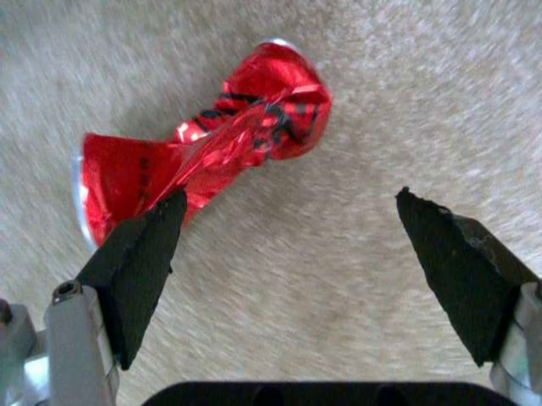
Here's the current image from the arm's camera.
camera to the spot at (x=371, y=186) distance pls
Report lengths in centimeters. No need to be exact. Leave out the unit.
18
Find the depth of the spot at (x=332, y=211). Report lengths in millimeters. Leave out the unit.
180
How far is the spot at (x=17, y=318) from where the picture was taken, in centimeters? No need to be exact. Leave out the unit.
7
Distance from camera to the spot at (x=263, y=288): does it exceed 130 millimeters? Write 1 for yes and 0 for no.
1
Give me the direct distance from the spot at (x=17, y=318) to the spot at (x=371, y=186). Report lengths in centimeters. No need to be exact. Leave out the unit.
17
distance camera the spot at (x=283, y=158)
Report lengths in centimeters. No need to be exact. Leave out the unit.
17
